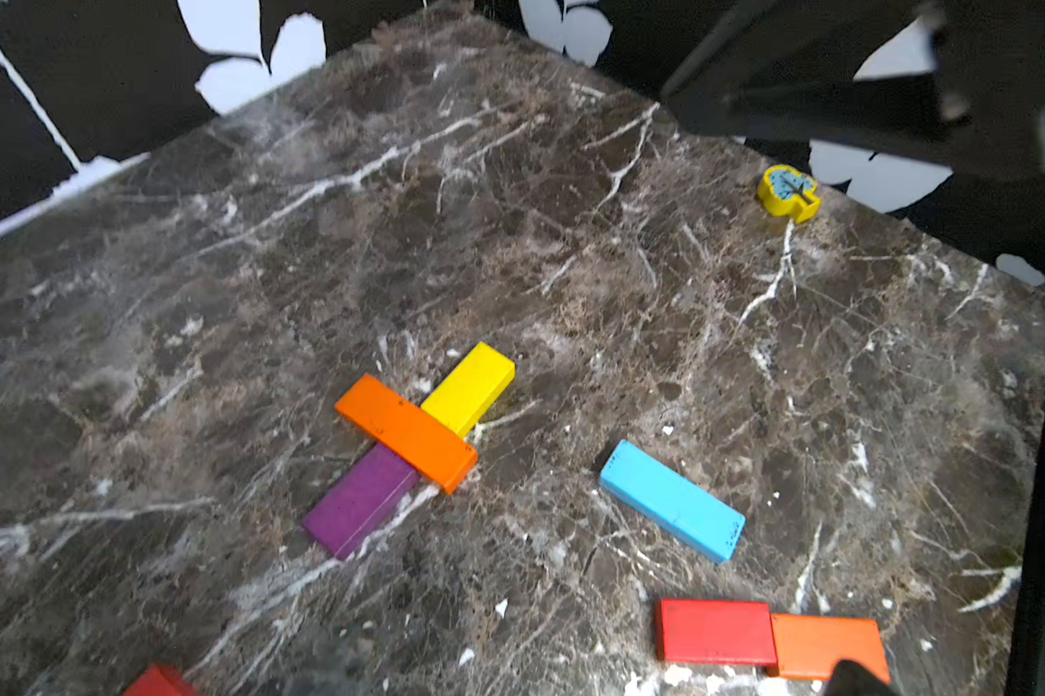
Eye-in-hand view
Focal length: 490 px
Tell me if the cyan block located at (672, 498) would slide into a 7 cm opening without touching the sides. yes
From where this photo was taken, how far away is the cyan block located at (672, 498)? Approximately 291 mm.
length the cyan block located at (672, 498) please I make the cyan block located at (672, 498) about 87 mm.
